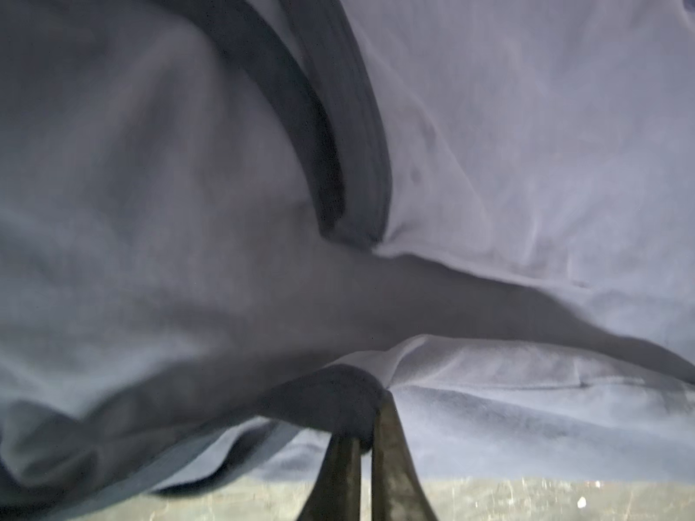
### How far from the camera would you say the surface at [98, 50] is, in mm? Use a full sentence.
Relative to the camera, the surface at [98, 50] sits at a depth of 91 mm.

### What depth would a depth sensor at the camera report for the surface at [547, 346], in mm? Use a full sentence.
In this image, the depth of the surface at [547, 346] is roughly 136 mm.

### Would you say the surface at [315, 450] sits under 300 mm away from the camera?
Yes.

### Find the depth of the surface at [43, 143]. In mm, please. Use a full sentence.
From where the picture was taken, the surface at [43, 143] is about 93 mm away.

